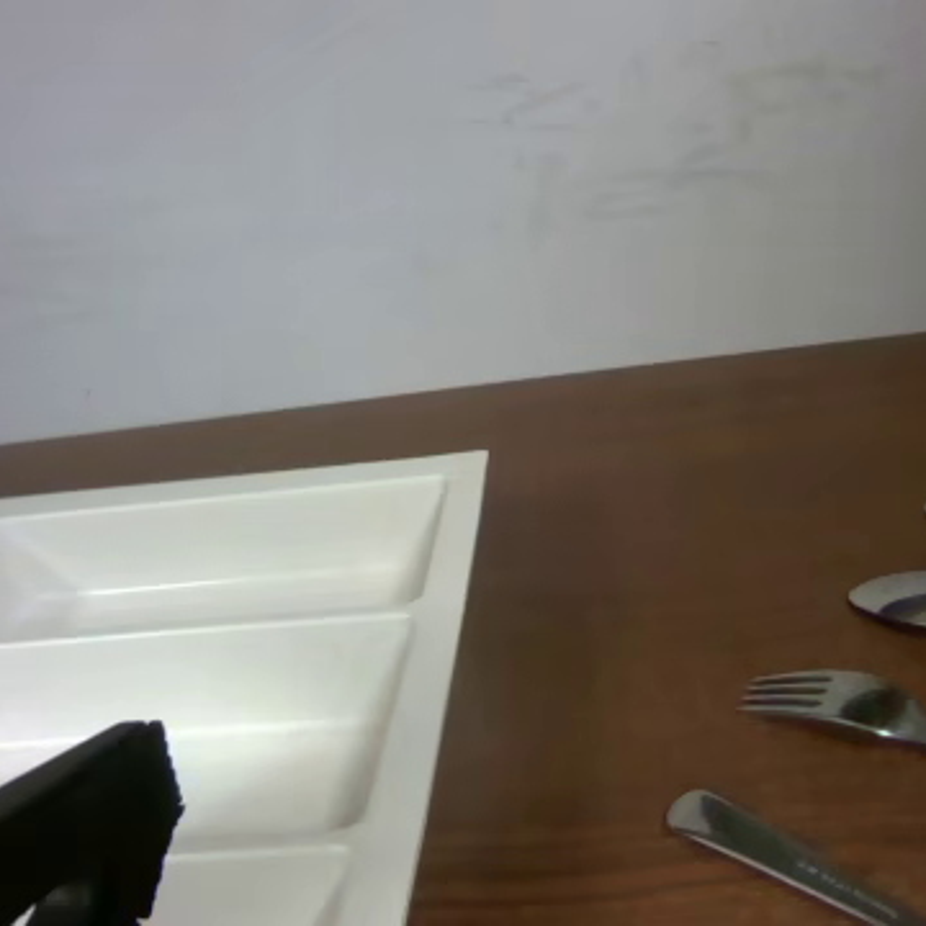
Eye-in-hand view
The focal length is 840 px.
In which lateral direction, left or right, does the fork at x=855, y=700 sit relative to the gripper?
right
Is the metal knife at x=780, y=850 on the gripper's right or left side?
right
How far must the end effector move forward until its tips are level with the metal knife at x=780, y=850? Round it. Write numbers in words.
twelve centimetres
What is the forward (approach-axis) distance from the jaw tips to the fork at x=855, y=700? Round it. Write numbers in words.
eighteen centimetres
